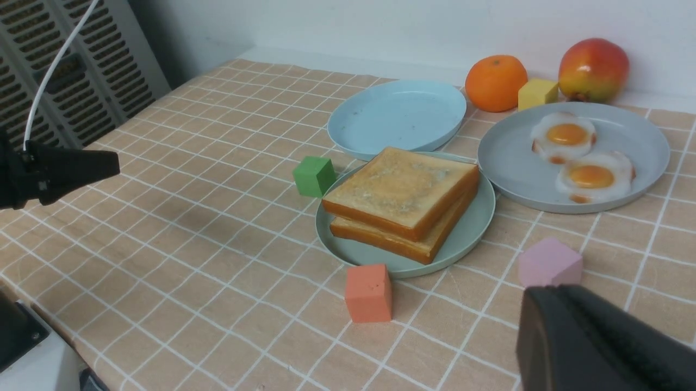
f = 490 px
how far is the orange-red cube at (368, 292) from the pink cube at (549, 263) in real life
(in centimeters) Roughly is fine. 15 cm
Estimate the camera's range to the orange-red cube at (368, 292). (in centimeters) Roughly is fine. 41 cm
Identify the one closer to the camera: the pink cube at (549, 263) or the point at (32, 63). the pink cube at (549, 263)
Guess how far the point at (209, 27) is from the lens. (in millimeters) 1054 mm
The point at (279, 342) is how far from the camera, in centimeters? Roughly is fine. 43 cm
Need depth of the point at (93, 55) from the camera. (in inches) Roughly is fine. 39 in
